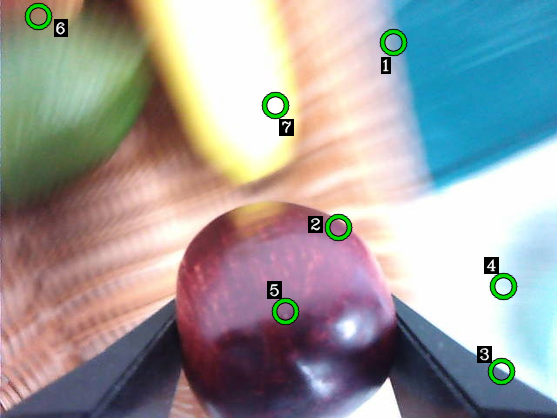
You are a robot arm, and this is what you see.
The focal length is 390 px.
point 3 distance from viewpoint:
0.078 m
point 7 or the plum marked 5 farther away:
point 7
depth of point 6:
0.144 m
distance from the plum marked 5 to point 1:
0.206 m
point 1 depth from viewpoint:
0.242 m
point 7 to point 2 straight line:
0.087 m
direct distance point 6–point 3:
0.180 m
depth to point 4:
0.272 m
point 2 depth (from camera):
0.113 m
